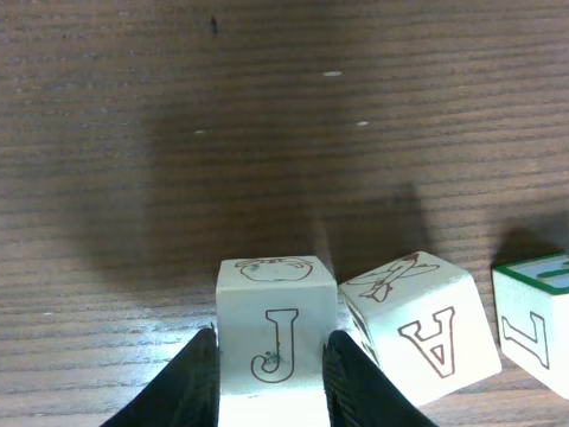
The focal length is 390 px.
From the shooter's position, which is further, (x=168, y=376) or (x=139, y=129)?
(x=139, y=129)

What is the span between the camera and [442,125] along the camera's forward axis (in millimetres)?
124

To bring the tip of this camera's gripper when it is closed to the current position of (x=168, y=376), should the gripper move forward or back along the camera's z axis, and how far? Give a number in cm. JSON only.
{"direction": "back", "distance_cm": 2.7}

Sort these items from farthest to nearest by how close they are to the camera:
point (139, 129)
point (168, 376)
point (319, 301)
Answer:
1. point (139, 129)
2. point (319, 301)
3. point (168, 376)

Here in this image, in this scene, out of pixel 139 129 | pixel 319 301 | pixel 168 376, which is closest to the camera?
pixel 168 376

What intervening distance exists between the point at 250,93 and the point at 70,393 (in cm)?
11.2

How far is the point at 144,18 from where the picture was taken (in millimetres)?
111

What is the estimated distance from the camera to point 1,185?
112 mm

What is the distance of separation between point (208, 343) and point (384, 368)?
47 mm

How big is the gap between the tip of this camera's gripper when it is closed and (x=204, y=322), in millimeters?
36

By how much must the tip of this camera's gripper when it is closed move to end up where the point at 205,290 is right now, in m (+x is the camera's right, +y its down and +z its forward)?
(-0.021, -0.009, 0.028)

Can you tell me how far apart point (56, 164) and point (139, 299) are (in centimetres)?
4.8

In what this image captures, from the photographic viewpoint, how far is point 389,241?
127mm

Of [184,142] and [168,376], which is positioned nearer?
[168,376]

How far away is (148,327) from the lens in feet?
0.401

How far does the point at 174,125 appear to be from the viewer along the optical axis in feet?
0.379

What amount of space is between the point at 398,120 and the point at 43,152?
10.9 cm

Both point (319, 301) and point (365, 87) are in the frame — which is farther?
point (365, 87)

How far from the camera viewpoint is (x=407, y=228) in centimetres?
12.7

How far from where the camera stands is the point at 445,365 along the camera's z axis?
10.1cm

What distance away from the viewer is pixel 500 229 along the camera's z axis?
0.131 meters

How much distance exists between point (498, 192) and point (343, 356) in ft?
0.280

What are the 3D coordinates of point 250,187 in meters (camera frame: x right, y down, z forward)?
(-0.011, -0.008, 0.120)

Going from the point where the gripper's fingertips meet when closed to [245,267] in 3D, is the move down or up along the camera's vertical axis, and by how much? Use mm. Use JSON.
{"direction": "up", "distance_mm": 19}

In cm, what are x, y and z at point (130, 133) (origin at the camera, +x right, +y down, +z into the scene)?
(-4.6, -2.4, 11.4)

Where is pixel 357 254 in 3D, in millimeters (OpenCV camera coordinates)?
(24, 13, 127)

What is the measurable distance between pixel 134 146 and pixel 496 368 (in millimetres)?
119
